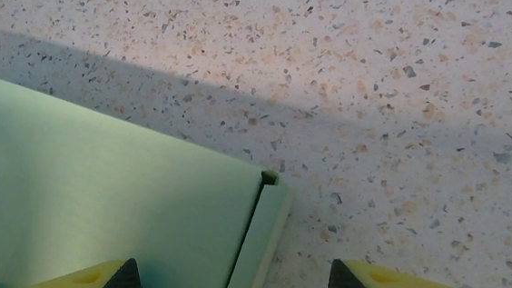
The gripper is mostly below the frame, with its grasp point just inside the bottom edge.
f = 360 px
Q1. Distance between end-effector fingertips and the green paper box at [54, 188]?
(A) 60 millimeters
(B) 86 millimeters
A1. (A) 60 millimeters

